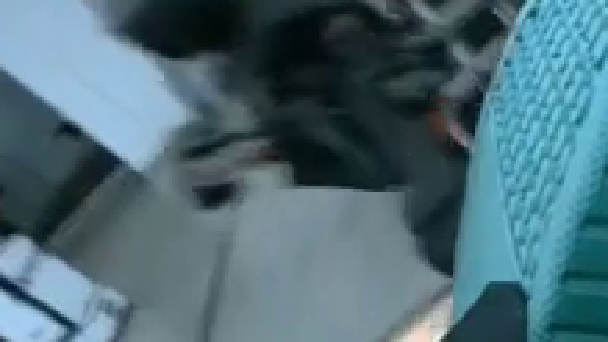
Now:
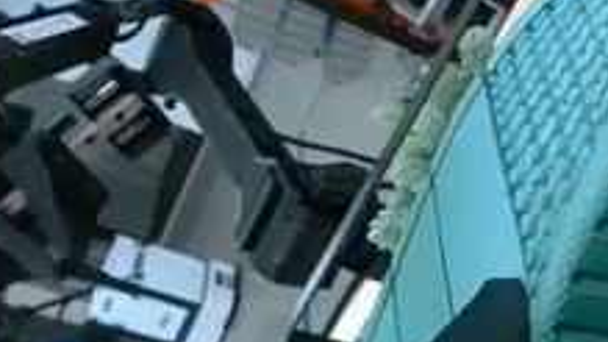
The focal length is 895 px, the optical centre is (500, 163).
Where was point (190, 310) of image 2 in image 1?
[68, 329]
